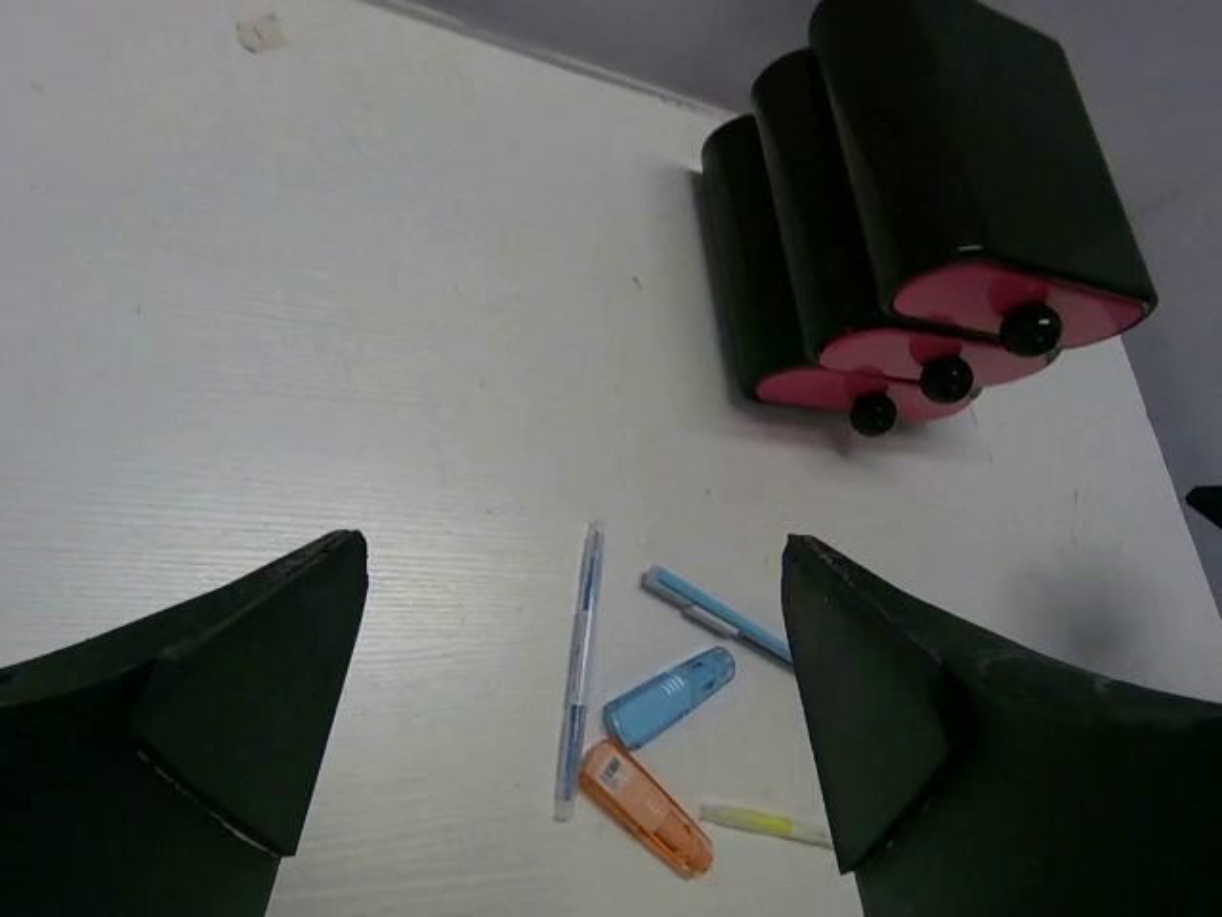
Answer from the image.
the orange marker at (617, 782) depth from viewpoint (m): 0.370
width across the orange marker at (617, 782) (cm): 2.3
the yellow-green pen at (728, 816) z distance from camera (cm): 40.2
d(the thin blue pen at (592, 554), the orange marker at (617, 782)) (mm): 118
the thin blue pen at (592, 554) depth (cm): 41.7
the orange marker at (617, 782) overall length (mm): 86
